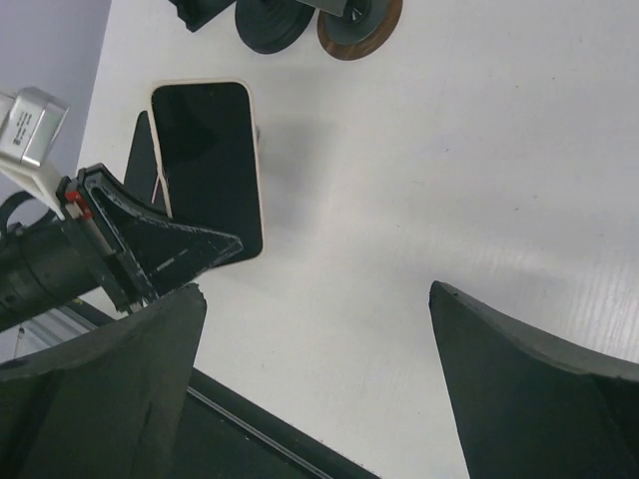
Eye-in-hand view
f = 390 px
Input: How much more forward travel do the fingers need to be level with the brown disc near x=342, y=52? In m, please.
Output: about 0.323 meters
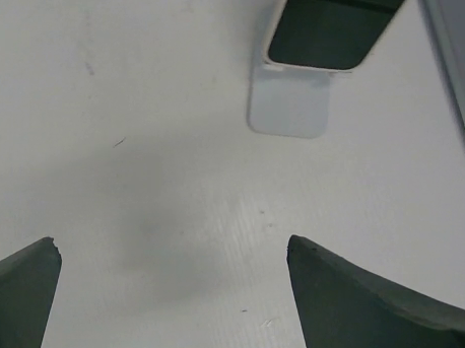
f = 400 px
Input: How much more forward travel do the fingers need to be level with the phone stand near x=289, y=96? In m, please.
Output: about 0.194 meters
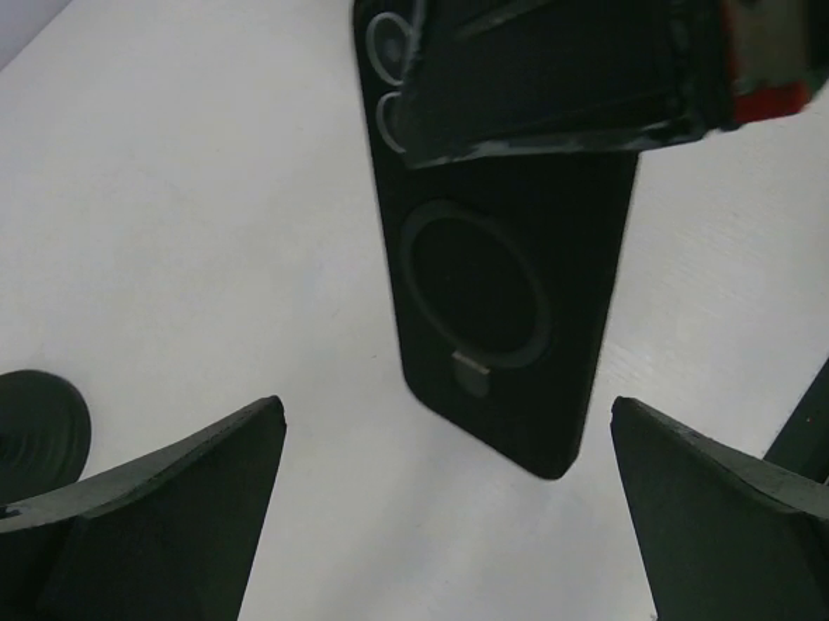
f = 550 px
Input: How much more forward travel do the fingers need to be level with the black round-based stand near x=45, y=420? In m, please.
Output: about 0.116 meters
